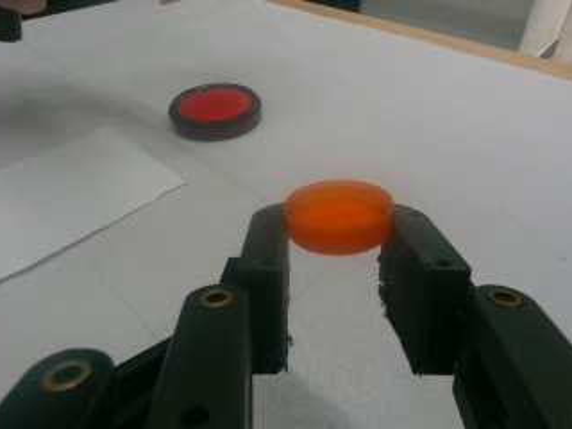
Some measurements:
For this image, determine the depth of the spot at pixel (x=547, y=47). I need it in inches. About 69.0 inches.
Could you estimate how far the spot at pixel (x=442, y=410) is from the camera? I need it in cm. About 13.8 centimetres.
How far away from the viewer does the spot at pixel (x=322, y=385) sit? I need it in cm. About 14.7 centimetres.
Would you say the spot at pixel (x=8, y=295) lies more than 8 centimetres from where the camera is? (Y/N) Y.
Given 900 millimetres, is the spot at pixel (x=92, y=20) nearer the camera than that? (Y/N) Y.
